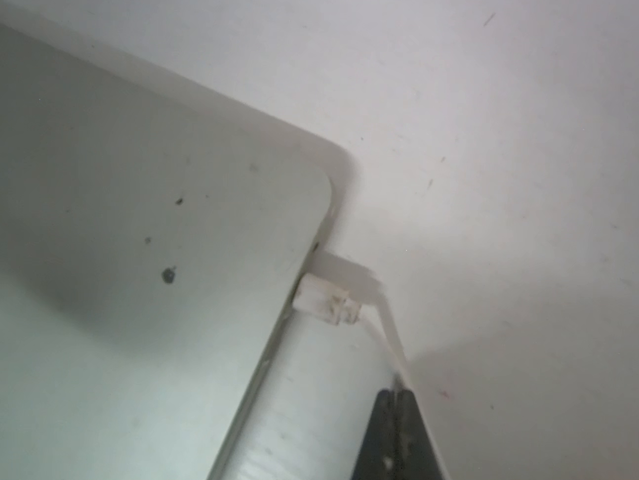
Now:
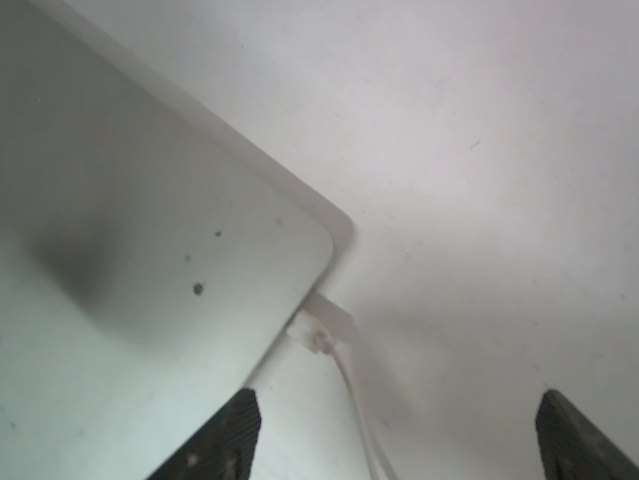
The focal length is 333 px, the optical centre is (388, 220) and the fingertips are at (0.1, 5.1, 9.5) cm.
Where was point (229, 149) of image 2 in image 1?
[177, 98]
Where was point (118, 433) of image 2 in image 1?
[107, 475]
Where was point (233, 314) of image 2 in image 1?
[220, 298]
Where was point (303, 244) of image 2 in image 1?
[292, 192]
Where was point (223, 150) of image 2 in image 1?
[169, 101]
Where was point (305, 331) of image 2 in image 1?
[317, 300]
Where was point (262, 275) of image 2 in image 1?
[246, 241]
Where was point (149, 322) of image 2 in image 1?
[129, 326]
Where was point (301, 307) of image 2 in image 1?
[305, 271]
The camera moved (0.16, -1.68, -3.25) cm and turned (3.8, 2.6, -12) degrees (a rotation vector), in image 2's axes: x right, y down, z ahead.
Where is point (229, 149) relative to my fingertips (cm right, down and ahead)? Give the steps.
In image 1: (177, 98)
Lens distortion: small
With the camera's turn undone = (177, 98) rotated by (-3.8, -2.6, 12) degrees = (189, 77)
Shift in y = 77 - 149 = -72 px
Pixels from centre = 77 - 220 = -143 px
Depth = (focal length × move down - pixels from centre × move ahead) / shift = (333 × (-1.68) - (-143) × (-3.25)) / (-72) = (-559.44 - 464.75) / (-72) = -1024.19 / (-72) = 14.2 cm
Right of the camera ≈ -6.8 cm
Down from the camera ≈ -2.8 cm
Offset = (right, down, depth) - fingertips = (-6.8, -2.8, 14.2) - (0.1, 5.1, 9.5) = (-6.9, -7.9, 4.7) cm
Between the fingers? no
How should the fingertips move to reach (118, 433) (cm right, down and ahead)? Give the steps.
In image 1: (107, 475)
Lens distortion: small
With the camera's turn undone = (107, 475) rotated by (-3.8, -2.6, 12) degrees = (10, 451)
Shift in x = 10 - 118 = -108 px
Pixels from centre = 10 - 388 = -378 px
Depth = (focal length × move right - pixels from centre × move ahead) / shift = (333 × 0.16 - (-378) × (-3.25)) / (-108) = (53.28 - 1228.5) / (-108) = -1175.22 / (-108) = 10.9 cm
Right of the camera ≈ -8.9 cm
Down from the camera ≈ 6.5 cm
Offset = (right, down, depth) - fingertips = (-8.9, 6.5, 10.9) - (0.1, 5.1, 9.5) = (-9.0, 1.4, 1.4) cm
Between the fingers? no
